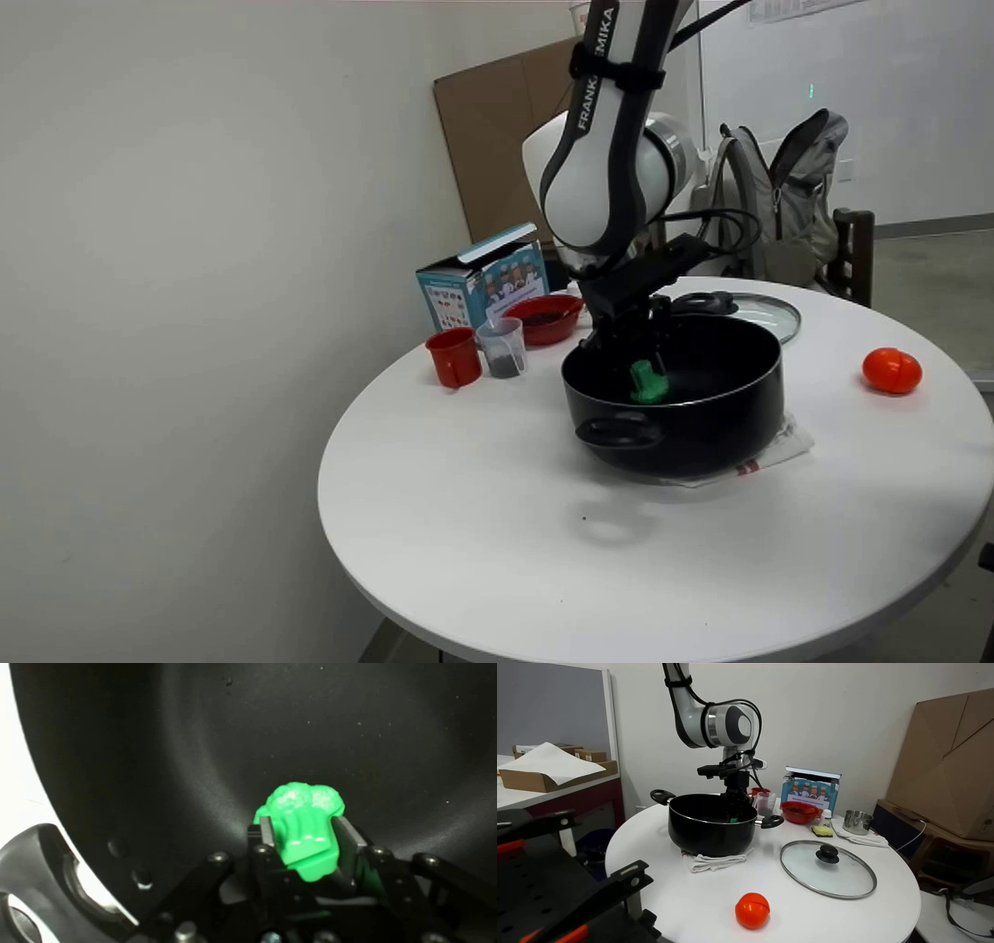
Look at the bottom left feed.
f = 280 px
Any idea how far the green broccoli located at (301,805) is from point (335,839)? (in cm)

Approx. 2.8 cm.

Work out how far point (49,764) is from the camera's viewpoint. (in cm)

Approx. 12.2 cm.

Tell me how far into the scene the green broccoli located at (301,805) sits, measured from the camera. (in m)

Approx. 0.171 m.

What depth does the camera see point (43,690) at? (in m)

Approx. 0.120 m.

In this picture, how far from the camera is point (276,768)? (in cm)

Approx. 19.7 cm.

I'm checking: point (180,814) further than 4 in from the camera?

Yes.

